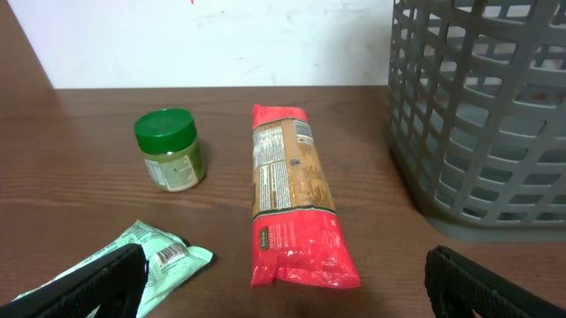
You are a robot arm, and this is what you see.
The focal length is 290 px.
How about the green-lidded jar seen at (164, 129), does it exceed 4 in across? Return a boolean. False
